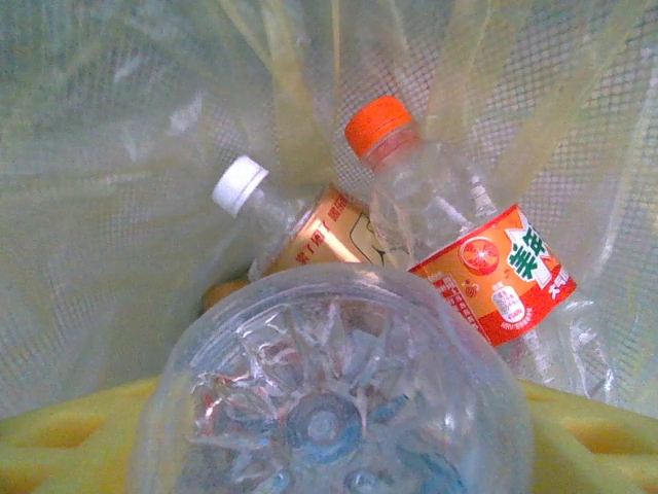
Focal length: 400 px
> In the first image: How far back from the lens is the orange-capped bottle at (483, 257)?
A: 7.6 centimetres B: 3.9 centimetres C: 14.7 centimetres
C
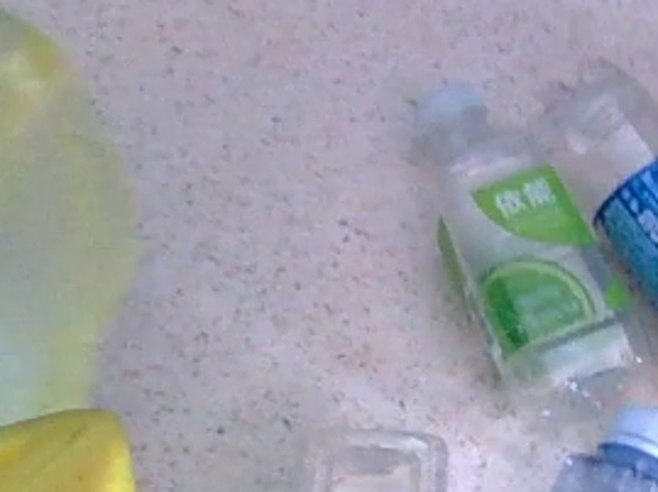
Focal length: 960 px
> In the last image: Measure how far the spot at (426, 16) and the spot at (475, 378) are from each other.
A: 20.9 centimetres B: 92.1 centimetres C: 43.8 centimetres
A
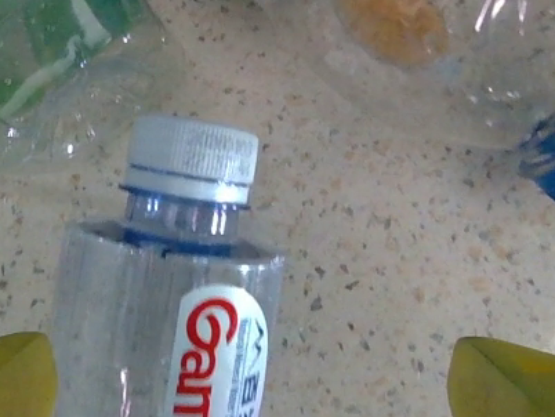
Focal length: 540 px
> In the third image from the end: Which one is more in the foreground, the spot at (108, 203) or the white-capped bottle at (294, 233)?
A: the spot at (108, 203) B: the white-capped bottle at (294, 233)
A
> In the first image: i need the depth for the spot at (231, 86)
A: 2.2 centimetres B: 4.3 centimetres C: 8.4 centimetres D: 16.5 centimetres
D
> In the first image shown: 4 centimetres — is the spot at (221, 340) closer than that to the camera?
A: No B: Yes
A
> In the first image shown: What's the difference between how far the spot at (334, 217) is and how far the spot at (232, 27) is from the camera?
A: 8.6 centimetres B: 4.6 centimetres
B
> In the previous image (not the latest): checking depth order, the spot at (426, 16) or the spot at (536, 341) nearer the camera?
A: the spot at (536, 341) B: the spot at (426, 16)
A
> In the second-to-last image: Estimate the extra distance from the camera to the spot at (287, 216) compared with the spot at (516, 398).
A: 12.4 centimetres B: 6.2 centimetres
B
